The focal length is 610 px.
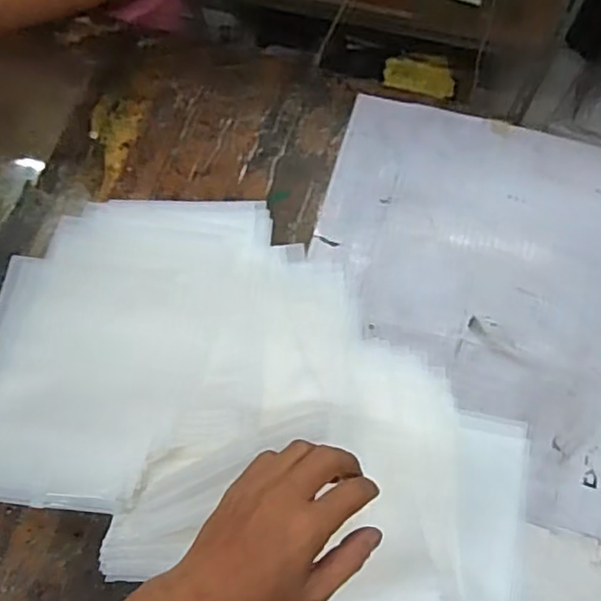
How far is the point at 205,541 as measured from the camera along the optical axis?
13.33 inches

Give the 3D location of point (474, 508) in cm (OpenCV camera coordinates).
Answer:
(15.9, 19.0, 52.5)

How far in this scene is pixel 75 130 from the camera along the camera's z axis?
760 mm

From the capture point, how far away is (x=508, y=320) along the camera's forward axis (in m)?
0.637

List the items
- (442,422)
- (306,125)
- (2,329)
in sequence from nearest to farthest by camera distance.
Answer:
(442,422)
(2,329)
(306,125)

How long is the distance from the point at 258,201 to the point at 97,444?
1.042 ft

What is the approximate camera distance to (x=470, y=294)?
646 millimetres

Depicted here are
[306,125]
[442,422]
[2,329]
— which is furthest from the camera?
[306,125]

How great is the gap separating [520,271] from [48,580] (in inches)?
21.90

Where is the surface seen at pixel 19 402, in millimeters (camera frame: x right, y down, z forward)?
(-267, 101, 566)

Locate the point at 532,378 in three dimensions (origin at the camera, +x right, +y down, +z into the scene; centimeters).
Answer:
(22.9, 8.3, 60.6)

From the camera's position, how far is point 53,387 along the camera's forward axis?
575 mm

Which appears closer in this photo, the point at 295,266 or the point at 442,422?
the point at 442,422

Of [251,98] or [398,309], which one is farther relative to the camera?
[251,98]

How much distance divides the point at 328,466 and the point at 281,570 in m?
0.070

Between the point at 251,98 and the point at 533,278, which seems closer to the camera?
the point at 533,278

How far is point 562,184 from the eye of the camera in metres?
0.725

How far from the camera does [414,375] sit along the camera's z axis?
0.585m

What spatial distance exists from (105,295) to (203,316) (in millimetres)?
105

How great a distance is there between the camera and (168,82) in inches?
31.70

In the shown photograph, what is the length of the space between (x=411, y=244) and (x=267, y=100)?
257 millimetres

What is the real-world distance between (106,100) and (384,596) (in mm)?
631

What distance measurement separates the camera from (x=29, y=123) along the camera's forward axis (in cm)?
95.9
